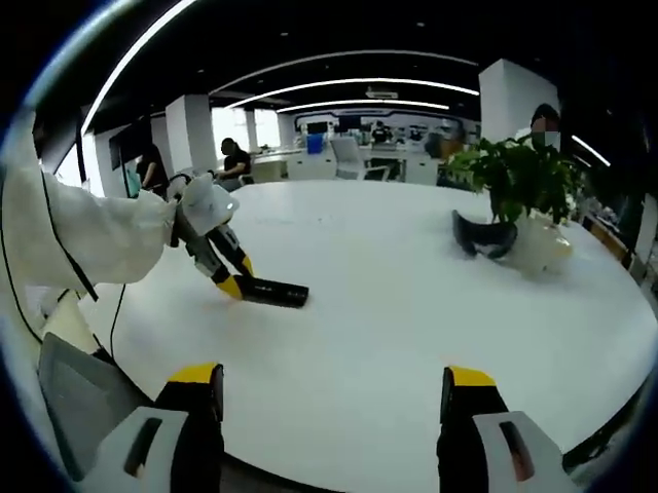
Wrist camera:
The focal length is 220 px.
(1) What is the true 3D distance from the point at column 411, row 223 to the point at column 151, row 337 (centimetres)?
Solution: Approximately 67.3 centimetres.
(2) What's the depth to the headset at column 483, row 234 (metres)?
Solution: Approximately 0.421 metres.
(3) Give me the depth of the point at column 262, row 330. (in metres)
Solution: Approximately 0.295 metres.
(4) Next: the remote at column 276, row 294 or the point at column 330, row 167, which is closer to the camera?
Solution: The remote at column 276, row 294.
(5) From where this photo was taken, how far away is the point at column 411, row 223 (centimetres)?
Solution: Approximately 58.0 centimetres.
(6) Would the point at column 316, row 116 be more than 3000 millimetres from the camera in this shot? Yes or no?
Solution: Yes.
